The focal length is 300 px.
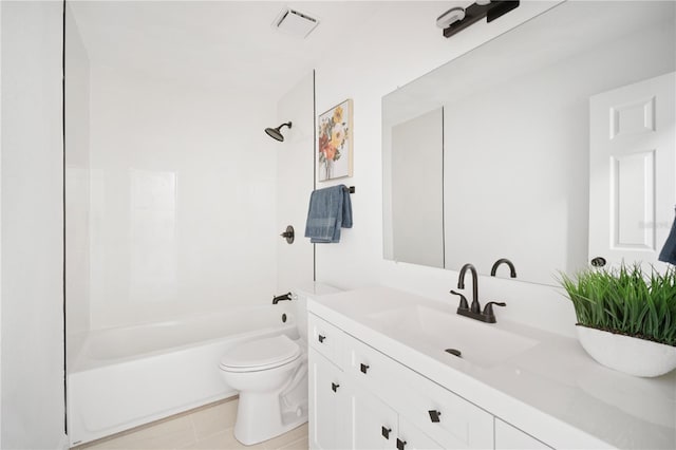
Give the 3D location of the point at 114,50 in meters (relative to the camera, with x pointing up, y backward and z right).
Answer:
(1.26, -2.14, -1.61)

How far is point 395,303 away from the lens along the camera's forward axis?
136 cm

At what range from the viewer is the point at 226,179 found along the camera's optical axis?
2.88 metres

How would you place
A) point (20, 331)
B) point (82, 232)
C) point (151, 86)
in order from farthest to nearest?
point (151, 86), point (82, 232), point (20, 331)

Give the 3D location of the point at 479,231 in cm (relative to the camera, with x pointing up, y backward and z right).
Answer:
(-3, -123, 58)

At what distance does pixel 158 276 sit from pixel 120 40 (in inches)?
70.5

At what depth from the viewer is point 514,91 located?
111 centimetres

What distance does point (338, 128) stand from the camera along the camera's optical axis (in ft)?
6.68

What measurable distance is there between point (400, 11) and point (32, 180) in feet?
5.92

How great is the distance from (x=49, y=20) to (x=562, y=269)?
227 centimetres

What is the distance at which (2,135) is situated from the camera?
85 cm

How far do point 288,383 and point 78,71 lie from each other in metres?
2.43

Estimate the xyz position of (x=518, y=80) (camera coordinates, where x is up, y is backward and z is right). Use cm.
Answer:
(53, -110, 67)

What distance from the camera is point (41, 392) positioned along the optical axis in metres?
1.17

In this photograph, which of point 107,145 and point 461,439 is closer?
point 461,439

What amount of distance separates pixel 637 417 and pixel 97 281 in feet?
9.99

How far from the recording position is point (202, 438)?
1726 millimetres

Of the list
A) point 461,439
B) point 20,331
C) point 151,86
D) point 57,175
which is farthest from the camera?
point 151,86

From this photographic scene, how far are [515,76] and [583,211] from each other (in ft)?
1.83

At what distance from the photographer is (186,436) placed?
68.5 inches

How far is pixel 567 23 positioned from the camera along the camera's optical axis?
3.17ft

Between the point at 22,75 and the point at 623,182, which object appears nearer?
the point at 623,182
